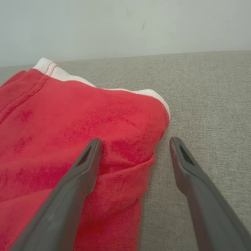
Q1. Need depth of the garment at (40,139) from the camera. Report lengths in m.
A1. It's 0.135 m away.

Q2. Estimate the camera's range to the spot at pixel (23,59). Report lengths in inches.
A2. Maybe 21.9 in.

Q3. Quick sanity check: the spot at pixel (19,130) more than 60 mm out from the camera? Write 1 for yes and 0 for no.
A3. 1

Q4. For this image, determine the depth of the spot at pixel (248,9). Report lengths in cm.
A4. Around 34.3 cm.

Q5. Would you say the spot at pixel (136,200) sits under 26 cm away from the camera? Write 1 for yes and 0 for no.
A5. 1

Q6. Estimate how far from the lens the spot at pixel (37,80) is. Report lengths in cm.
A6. Depth: 16.7 cm.

